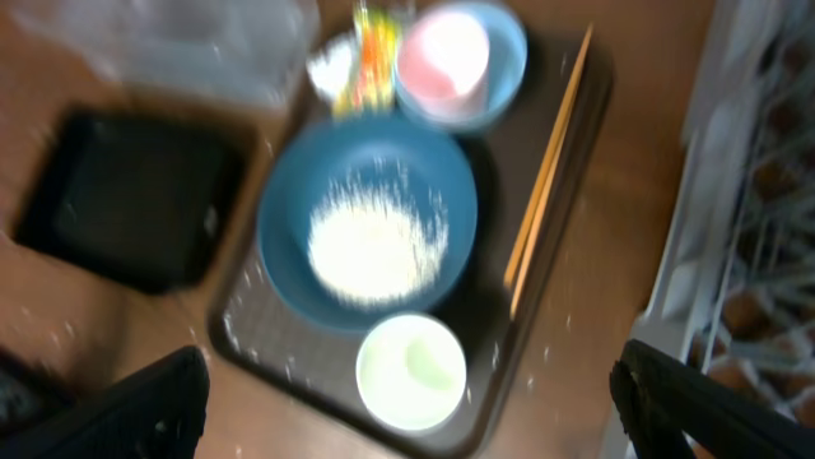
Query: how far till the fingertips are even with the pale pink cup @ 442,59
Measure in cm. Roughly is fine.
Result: 29 cm.
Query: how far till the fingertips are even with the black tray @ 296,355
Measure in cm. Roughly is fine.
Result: 24 cm.
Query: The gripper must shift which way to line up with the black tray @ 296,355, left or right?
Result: Left.
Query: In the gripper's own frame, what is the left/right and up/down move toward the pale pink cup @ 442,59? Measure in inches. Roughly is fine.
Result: Right 1 in, then up 2 in.
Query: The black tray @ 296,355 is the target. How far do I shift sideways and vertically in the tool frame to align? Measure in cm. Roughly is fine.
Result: Left 11 cm, then down 21 cm.
